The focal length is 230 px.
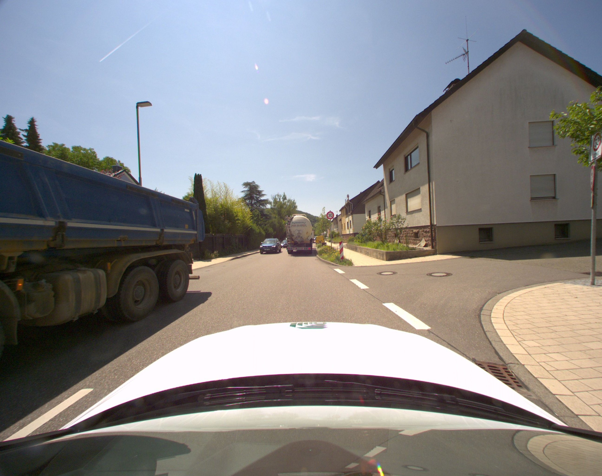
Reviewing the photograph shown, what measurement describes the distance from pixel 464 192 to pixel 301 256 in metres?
12.3

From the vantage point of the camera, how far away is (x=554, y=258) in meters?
8.21

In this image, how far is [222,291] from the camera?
673 cm

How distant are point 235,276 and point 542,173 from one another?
16146 millimetres

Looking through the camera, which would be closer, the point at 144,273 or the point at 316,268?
the point at 144,273

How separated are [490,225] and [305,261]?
1064 centimetres

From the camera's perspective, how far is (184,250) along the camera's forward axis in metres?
6.17

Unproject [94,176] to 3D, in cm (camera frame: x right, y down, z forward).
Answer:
(-323, -91, 345)

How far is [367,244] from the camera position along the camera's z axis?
18.8 metres

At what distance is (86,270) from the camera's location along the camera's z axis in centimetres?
355

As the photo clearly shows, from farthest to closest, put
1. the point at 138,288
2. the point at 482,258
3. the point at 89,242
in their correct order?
1. the point at 482,258
2. the point at 138,288
3. the point at 89,242

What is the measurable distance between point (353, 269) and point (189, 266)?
6.88m

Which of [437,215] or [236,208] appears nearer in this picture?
[437,215]

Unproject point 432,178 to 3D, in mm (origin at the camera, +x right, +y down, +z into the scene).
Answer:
(6866, -3120, 12157)

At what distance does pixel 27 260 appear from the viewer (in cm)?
293

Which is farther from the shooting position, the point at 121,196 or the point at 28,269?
the point at 121,196

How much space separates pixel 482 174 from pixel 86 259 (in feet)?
51.6

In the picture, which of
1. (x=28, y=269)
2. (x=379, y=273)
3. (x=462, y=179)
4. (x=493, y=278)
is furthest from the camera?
(x=462, y=179)

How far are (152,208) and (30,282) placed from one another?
7.60 feet

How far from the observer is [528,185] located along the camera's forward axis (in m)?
11.7

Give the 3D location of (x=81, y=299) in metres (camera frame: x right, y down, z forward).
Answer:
(-3.23, 0.89, 3.25)

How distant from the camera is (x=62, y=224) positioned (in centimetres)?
298

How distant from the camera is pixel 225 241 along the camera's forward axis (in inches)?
845
